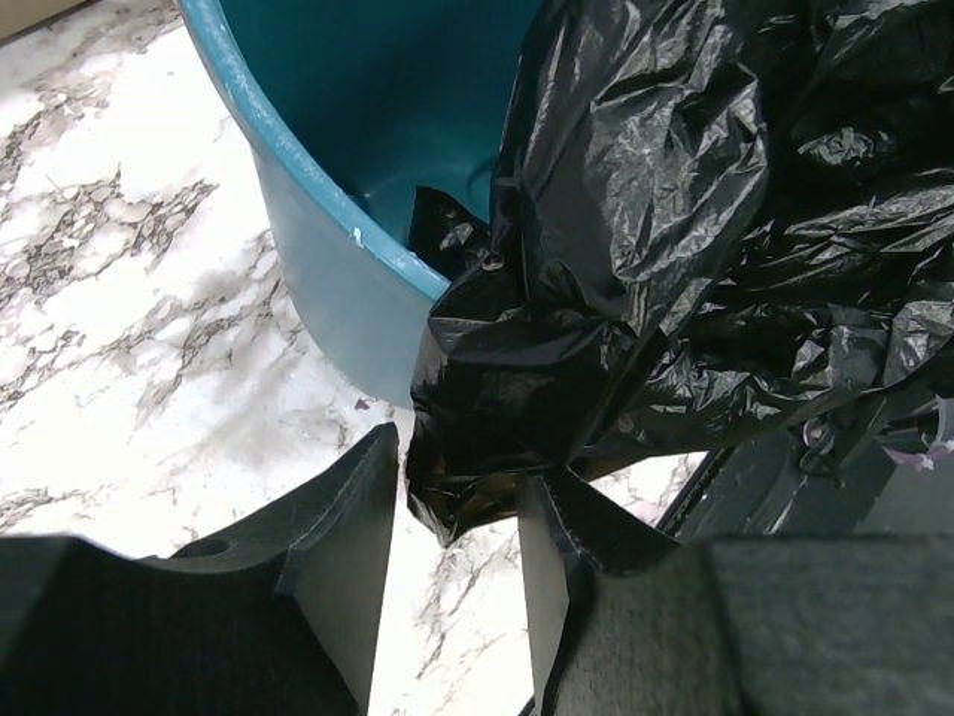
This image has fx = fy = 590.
1. left or right for the teal trash bin at 362,100
I'd say left.
2. Guess how far the trash bag at 710,261 is from the lens. Give it in cm.
I'd say 9.8 cm.
3. What's the camera depth reading for the teal trash bin at 362,100 (cm)?
Roughly 35.0 cm from the viewpoint.
4. How far does the trash bag at 710,261 sit to either side of the jaws (cm)?
From here, 4.5 cm to the right.
